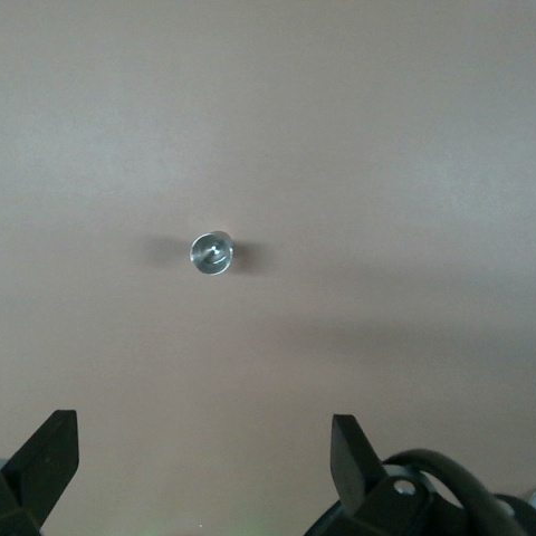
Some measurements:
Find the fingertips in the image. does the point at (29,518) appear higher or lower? Lower
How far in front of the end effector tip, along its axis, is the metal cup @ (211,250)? Around 35 centimetres
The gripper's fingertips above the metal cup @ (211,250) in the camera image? No
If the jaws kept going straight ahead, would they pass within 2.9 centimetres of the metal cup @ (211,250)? No
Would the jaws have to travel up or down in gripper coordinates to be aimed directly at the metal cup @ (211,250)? Up
